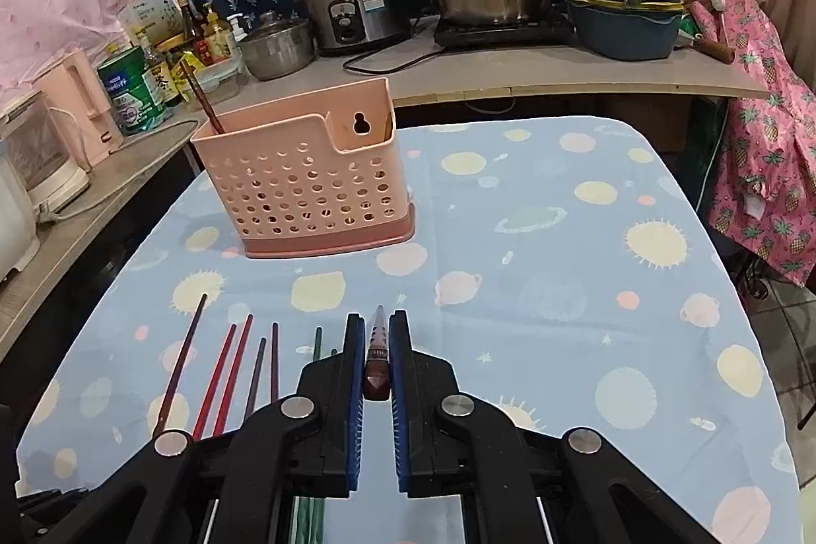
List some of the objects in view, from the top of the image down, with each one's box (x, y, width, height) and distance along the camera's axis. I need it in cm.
blue plastic basin: [568, 1, 115, 60]; 55.2 cm
stainless steel pot: [238, 12, 76, 69]; 86.3 cm
green can: [97, 47, 68, 88]; 81.3 cm
pink plastic utensil holder: [192, 79, 223, 179]; 35.3 cm

